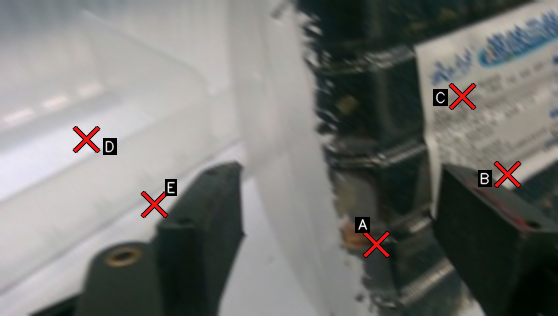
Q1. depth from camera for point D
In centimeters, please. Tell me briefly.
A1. Point D appears at a camera distance of 25.6 cm.

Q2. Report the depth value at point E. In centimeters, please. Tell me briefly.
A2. From the viewpoint of this photo, point E is 21.6 cm away.

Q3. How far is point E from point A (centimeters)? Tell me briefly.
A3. The actual distance between point E and point A is close to 14.8 cm.

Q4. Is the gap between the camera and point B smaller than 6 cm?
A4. Nope

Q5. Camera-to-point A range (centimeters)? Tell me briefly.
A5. Relative to the camera, point A sits at a depth of 11.0 cm.

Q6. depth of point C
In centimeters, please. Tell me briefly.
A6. The estimated depth of point C from the camera is 10.6 cm.

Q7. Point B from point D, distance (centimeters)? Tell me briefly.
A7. Measured in 3D, the distance from point B to point D is 25.2 cm.

